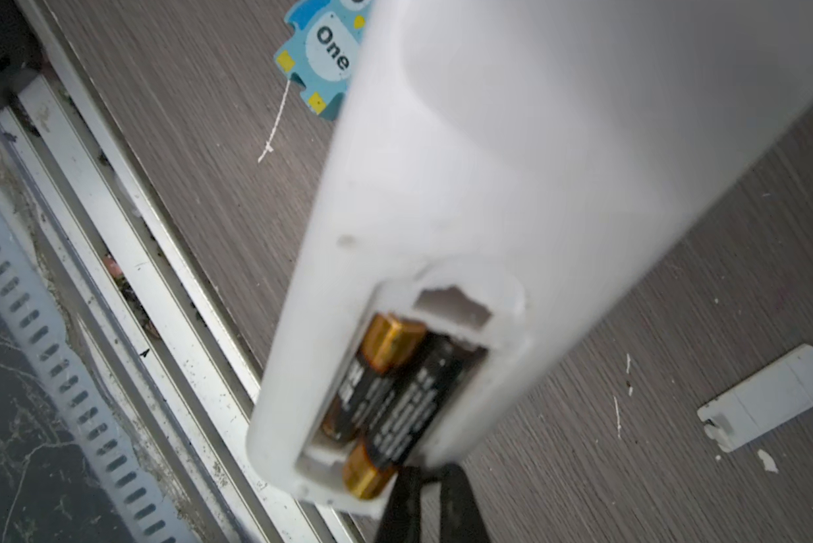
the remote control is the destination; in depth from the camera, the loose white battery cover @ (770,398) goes closer
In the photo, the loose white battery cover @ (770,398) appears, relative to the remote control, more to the right.
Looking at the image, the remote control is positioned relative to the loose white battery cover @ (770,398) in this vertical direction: up.
